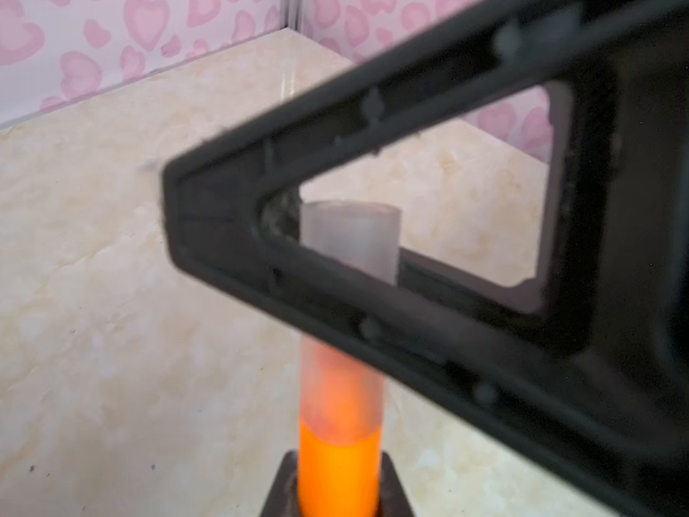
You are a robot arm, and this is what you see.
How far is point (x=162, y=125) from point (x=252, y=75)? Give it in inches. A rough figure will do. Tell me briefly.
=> Close to 7 in.
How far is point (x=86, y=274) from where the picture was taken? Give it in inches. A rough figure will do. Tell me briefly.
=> About 14 in from the camera.
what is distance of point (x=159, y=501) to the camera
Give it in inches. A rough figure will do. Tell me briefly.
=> Close to 11 in.
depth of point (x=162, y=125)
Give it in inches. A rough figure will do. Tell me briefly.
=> I'd estimate 20 in.
